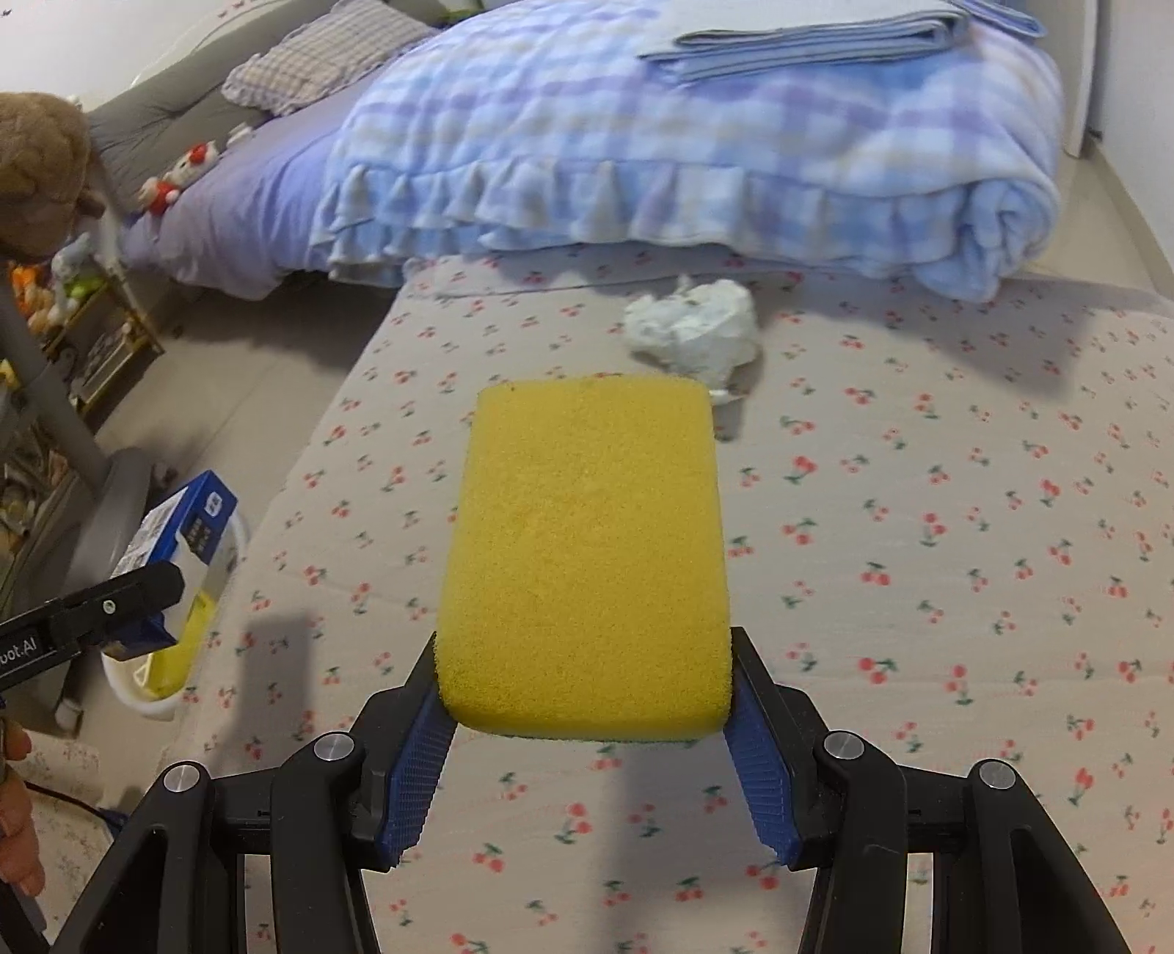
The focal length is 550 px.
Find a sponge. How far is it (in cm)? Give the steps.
Pixel: (585, 617)
Endpoints: (449, 558), (723, 558)
Span in pixels = 723 - 449 = 274 px
Real span ≈ 4.7 cm
Distance from the camera = focal length × real span / span in pixels = 550 × 4.7 / 274 = 9.4 cm
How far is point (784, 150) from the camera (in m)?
0.267
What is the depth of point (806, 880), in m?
0.169
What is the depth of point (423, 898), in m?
0.190
